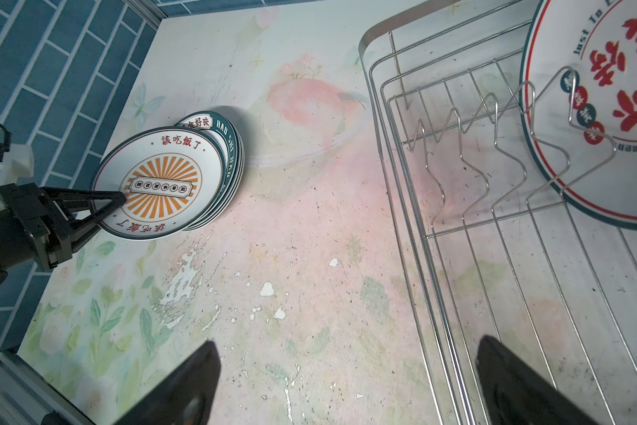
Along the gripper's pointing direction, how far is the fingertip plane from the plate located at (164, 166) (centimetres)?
34.0 centimeters
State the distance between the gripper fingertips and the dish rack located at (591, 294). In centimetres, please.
27.9 centimeters
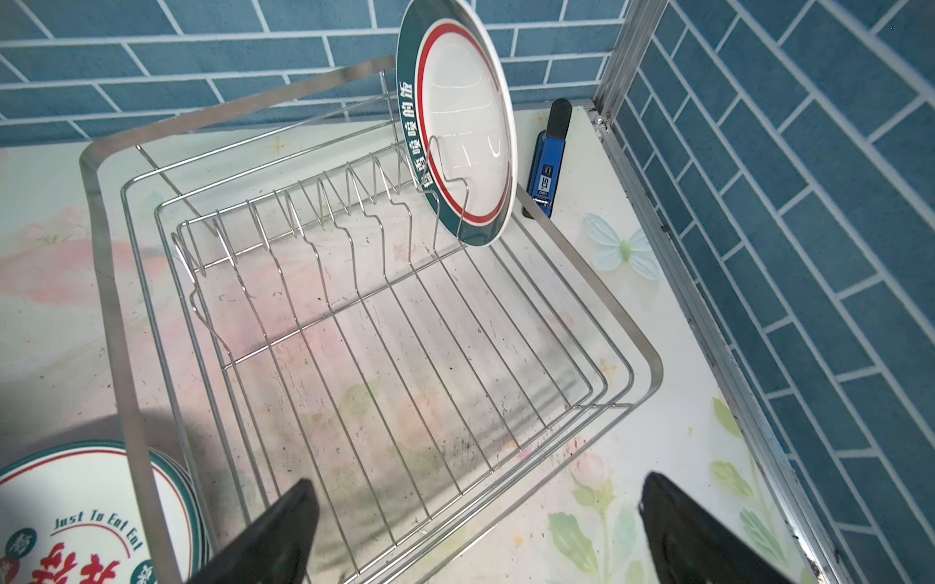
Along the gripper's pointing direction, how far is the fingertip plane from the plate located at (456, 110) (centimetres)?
29.2 centimeters
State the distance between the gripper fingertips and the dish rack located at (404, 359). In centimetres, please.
25.2 centimeters
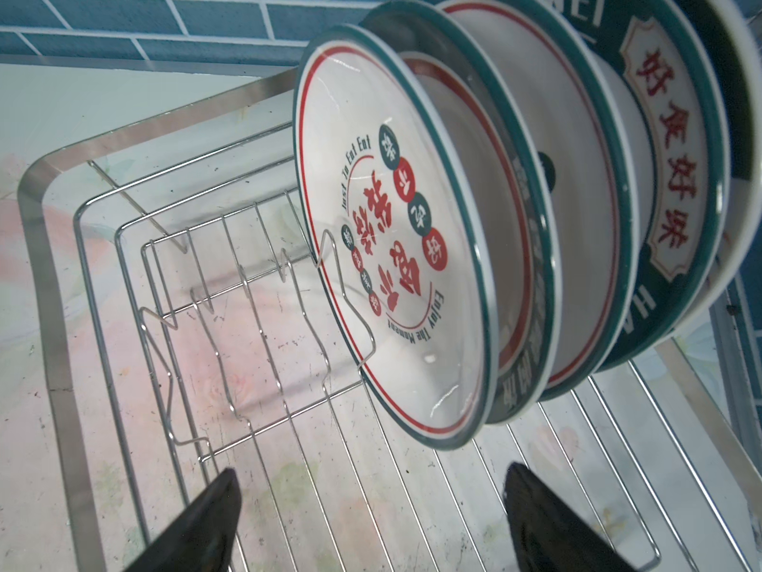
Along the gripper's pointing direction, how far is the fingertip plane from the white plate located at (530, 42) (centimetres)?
7.3 centimeters
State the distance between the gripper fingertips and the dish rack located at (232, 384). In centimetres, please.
21.6 centimeters
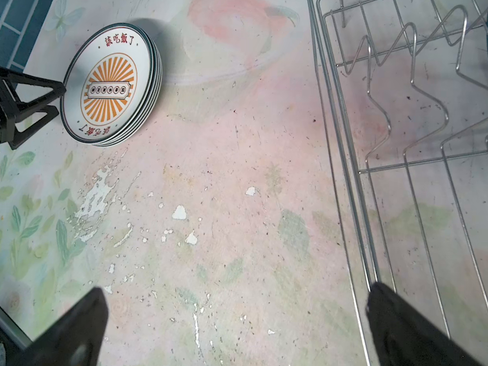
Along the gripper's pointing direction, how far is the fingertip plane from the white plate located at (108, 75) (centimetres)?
35.7 centimeters
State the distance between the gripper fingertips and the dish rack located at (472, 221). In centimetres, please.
25.3 centimeters
